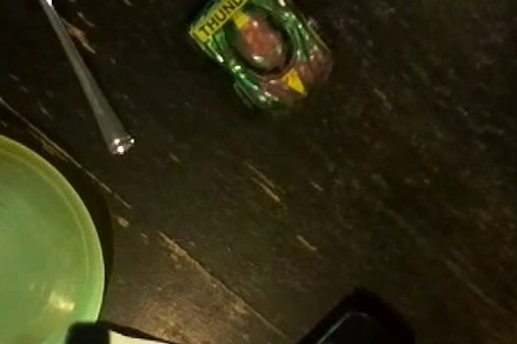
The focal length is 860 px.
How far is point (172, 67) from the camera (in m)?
0.53
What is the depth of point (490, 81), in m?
0.51
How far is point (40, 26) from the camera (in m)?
0.53
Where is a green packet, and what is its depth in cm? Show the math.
Location: (253, 33)
Opposite edges: (226, 68), (295, 10)
Size in pixels = √((295 − 226)² + (68 − 10)²) = 90 px
Physical size ≈ 5.0 cm
Depth = focal length × physical size / size in pixels = 860 × 5.0 / 90 = 47.8 cm
